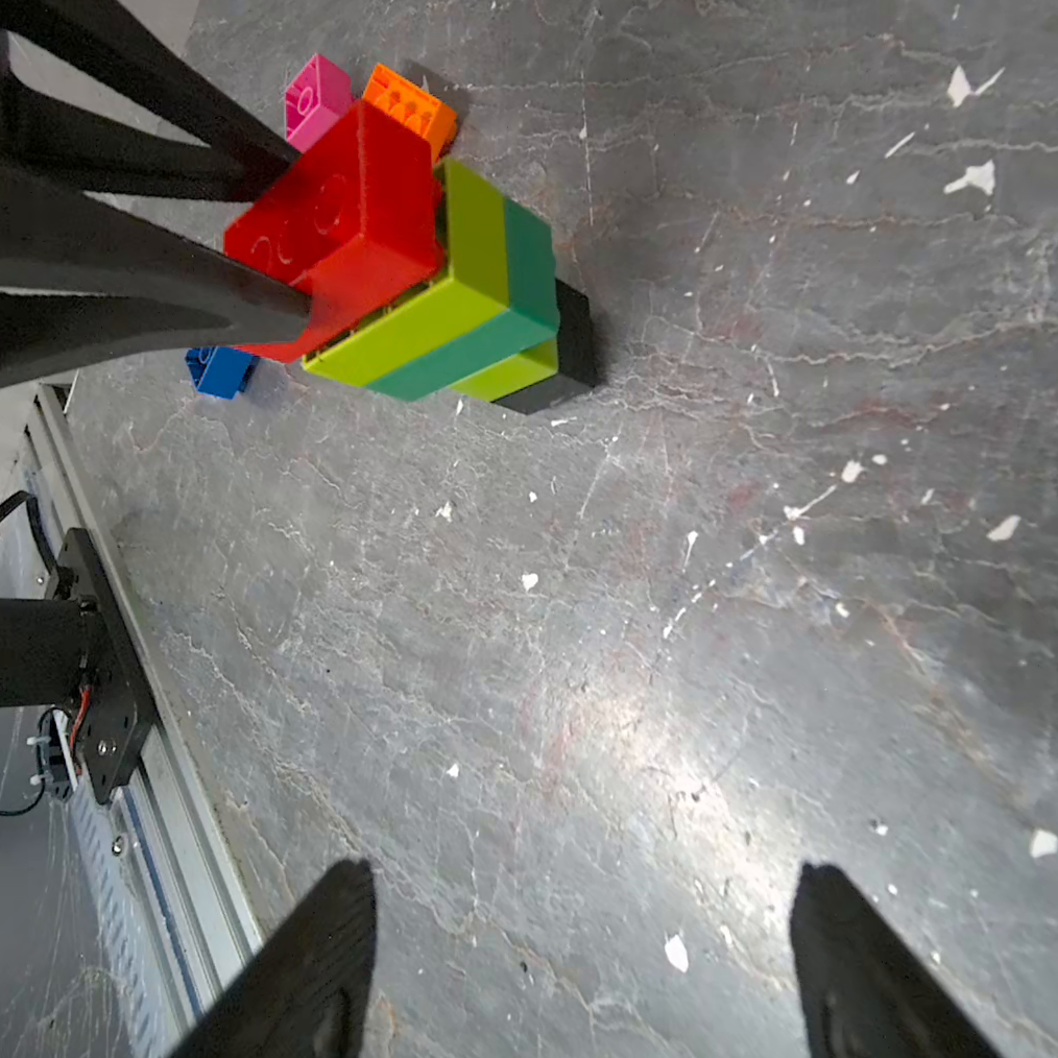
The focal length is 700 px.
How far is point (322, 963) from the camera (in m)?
0.077
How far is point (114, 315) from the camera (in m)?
0.152
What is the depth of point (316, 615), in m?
0.321
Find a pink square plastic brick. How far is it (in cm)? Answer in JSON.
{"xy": [319, 97], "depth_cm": 33.9}
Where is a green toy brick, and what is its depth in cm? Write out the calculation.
Position in the image: (465, 293)
Endpoints: (371, 384), (501, 196)
Span in the image = √((501 − 371)² + (384 − 196)²) = 229 px
Physical span ≈ 5.9 cm
Depth = focal length × physical span / span in the image = 700 × 5.9 / 229 = 18.0 cm
